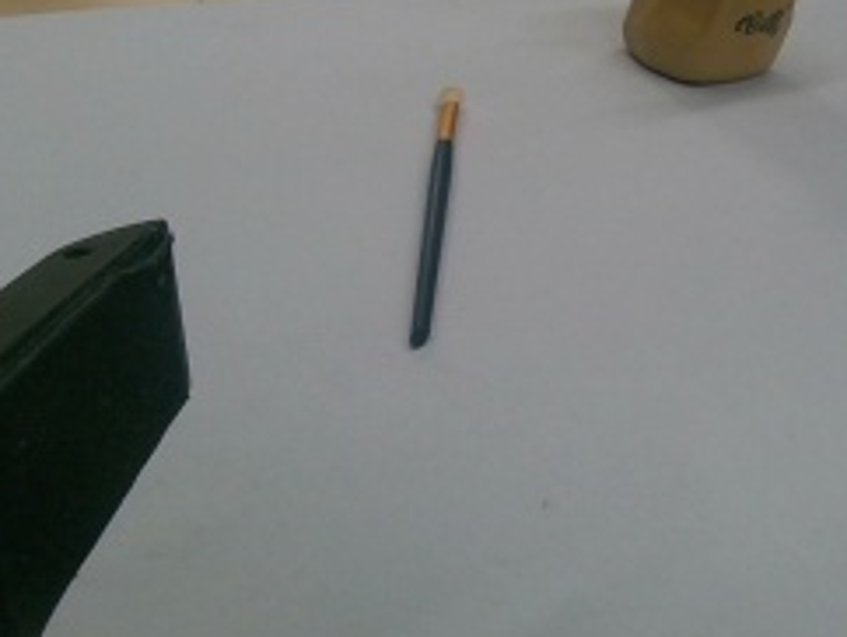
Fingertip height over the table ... 8 cm
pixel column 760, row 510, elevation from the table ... 0 cm
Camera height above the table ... 15 cm
